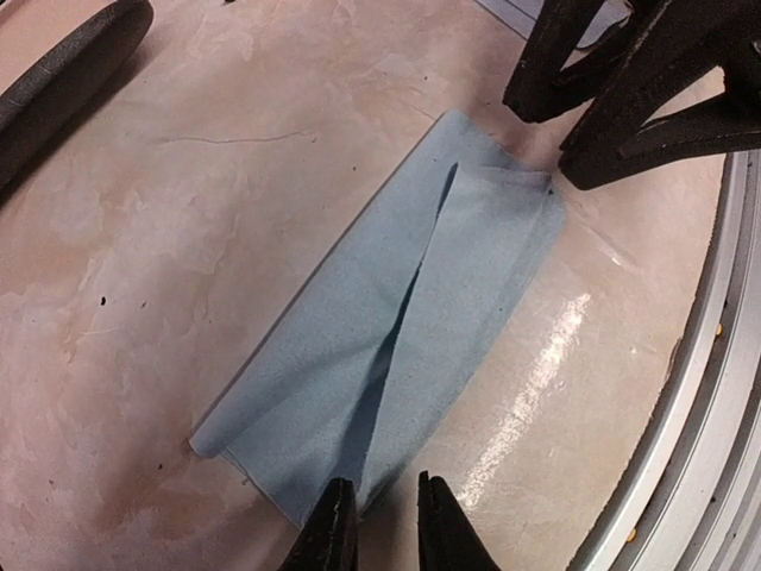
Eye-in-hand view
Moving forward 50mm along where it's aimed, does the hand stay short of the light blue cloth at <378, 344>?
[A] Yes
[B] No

B

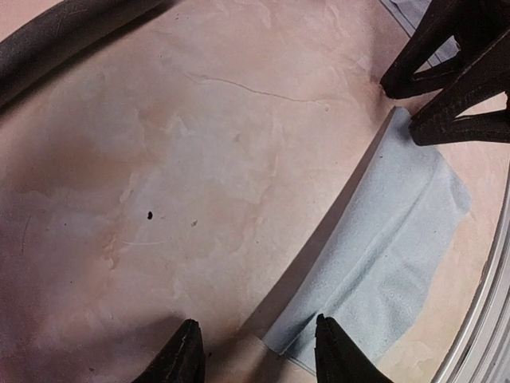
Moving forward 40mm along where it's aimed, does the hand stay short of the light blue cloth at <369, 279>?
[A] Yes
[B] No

B

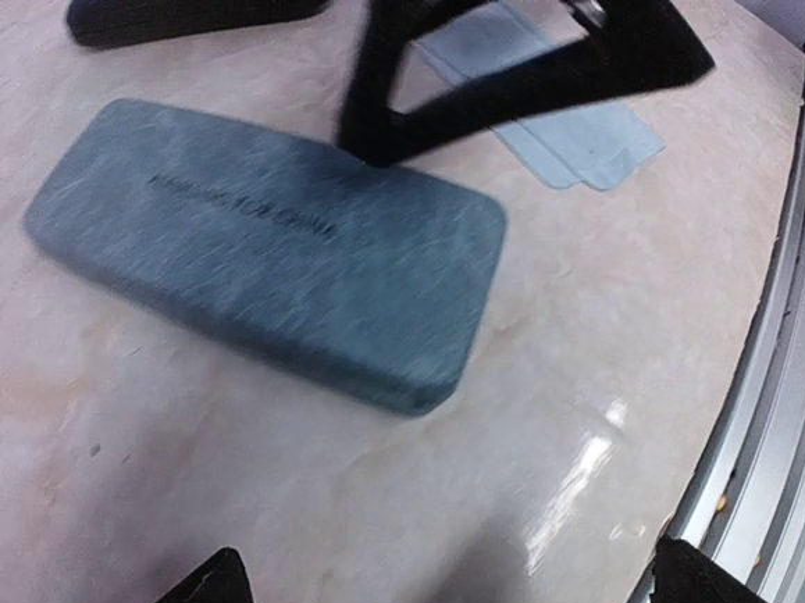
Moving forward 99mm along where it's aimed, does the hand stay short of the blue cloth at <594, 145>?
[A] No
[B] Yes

B

